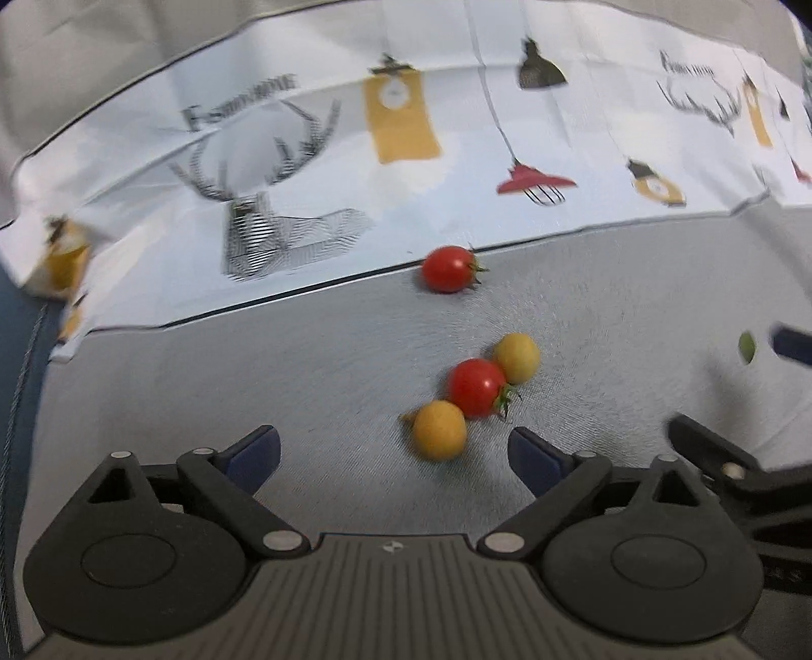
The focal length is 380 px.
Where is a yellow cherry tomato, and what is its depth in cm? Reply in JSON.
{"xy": [516, 357], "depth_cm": 19.1}
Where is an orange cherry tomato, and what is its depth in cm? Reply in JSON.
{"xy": [439, 429], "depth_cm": 17.7}
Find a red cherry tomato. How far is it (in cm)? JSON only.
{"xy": [477, 387], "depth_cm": 18.5}
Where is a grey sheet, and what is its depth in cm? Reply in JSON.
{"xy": [254, 376], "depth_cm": 22.4}
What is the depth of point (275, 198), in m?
0.307
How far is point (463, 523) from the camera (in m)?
0.164
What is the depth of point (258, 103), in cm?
28.7
